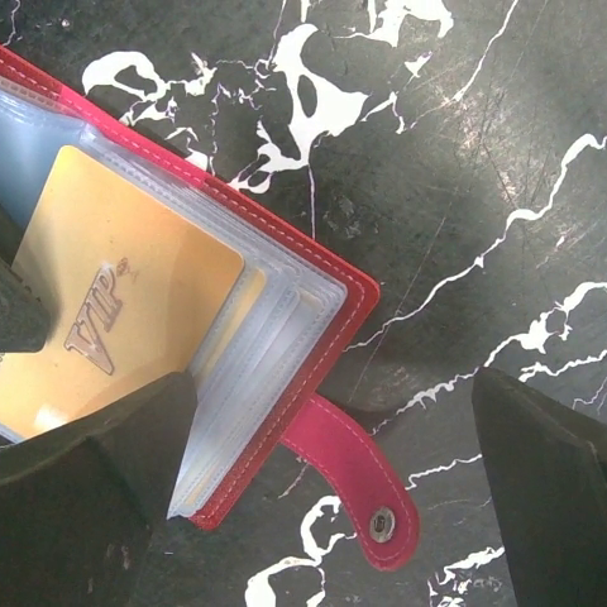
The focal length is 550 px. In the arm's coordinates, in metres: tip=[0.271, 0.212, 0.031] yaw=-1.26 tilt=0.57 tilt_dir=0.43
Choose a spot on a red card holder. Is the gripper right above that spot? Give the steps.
Red card holder: pixel (314, 429)
Going straight down, the gripper lands at: (332, 358)
Offset right in the image ≈ -0.007 m
Offset up in the image ≈ -0.024 m
Image right, in the arm's axes = (cos(yaw), sin(yaw)) = (cos(-1.26), sin(-1.26)) = (0.306, -0.952)
Image up, in the arm's axes = (-sin(yaw), cos(yaw)) = (0.952, 0.306)
Move = offset right × image right + offset up × image up = -0.007 × (0.306, -0.952) + (-0.024) × (0.952, 0.306) = (-0.025, -0.001) m
Goal = tip + move = (0.271, 0.212) + (-0.025, -0.001) = (0.246, 0.211) m
Length of the move = √((-0.025)² + (-0.001)²) = 0.025 m
Lined up (within 0.02 m)? 0.025 ≥ 0.02, so no
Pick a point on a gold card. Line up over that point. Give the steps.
Gold card: pixel (128, 272)
Going straight down, the gripper lands at: (332, 358)
Offset right in the image ≈ -0.052 m
Offset up in the image ≈ 0.030 m
Image right, in the arm's axes = (cos(yaw), sin(yaw)) = (cos(-1.26), sin(-1.26)) = (0.306, -0.952)
Image up, in the arm's axes = (-sin(yaw), cos(yaw)) = (0.952, 0.306)
Move = offset right × image right + offset up × image up = -0.052 × (0.306, -0.952) + 0.030 × (0.952, 0.306) = (0.013, 0.059) m
Goal = tip + move = (0.271, 0.212) + (0.013, 0.059) = (0.284, 0.271) m
Length of the move = √(0.013² + 0.059²) = 0.060 m
Lined up already (within 0.02 m)? 0.060 ≥ 0.02, so no
